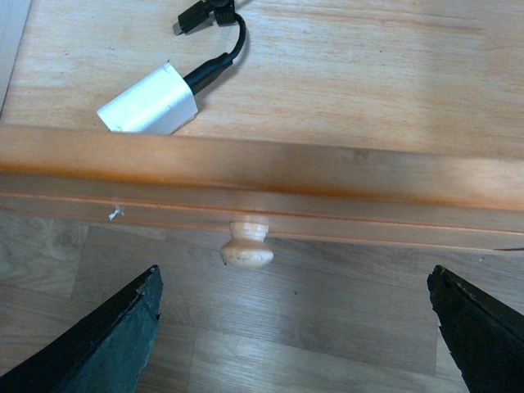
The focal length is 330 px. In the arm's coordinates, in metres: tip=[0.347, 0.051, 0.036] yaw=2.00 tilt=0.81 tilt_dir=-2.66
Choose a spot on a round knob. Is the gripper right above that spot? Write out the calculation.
Round knob: pixel (247, 246)
Spot straight below the gripper: (280, 290)
Error right in the picture ≈ -0.017 m
Error up in the picture ≈ 0.014 m
Picture right, in the arm's axes = (cos(yaw), sin(yaw)) = (cos(2.00), sin(2.00)) = (-0.416, 0.909)
Picture up, in the arm's axes = (-sin(yaw), cos(yaw)) = (-0.909, -0.416)
Move = error right * picture right + error up * picture up = -0.017 * (-0.416, 0.909) + 0.014 * (-0.909, -0.416) = (-0.006, -0.021) m
New position = tip + move = (0.347, 0.051) + (-0.006, -0.021) = (0.341, 0.030) m
Distance to move = sqrt((-0.006)^2 + (-0.021)^2) = 0.022 m
Lined up (within 0.02 m)? 0.022 >= 0.02, so no
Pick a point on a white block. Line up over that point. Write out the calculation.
White block: pixel (152, 103)
Spot straight below the gripper: (280, 290)
Error right in the picture ≈ -0.067 m
Error up in the picture ≈ 0.087 m
Picture right, in the arm's axes = (cos(yaw), sin(yaw)) = (cos(2.00), sin(2.00)) = (-0.416, 0.909)
Picture up, in the arm's axes = (-sin(yaw), cos(yaw)) = (-0.909, -0.416)
Move = error right * picture right + error up * picture up = -0.067 * (-0.416, 0.909) + 0.087 * (-0.909, -0.416) = (-0.051, -0.097) m
New position = tip + move = (0.347, 0.051) + (-0.051, -0.097) = (0.296, -0.046) m
Distance to move = sqrt((-0.051)^2 + (-0.097)^2) = 0.110 m
Lined up before the move (within 0.02 m)? 0.110 >= 0.02, so no
